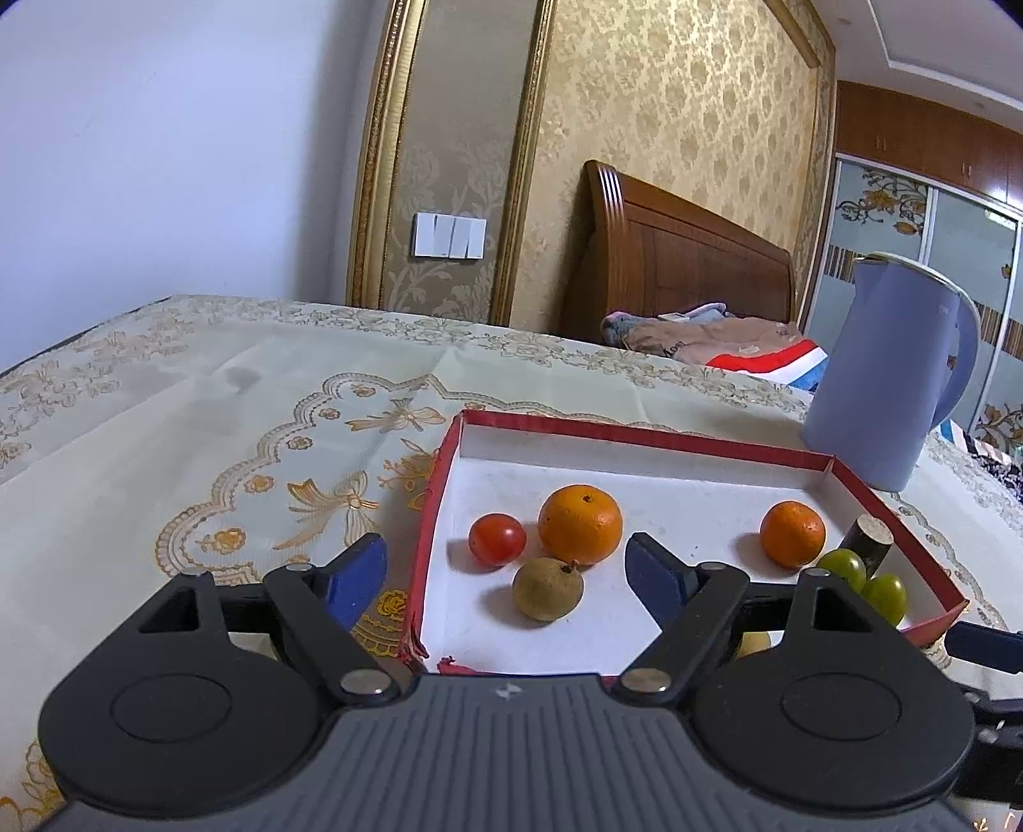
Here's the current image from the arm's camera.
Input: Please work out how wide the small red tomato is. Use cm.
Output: Around 2.7 cm.
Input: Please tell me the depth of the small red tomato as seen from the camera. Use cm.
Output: Around 22.1 cm.
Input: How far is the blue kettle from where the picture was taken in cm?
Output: Around 36.8 cm.
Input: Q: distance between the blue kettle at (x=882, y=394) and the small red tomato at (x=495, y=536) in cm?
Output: Around 41.5 cm.
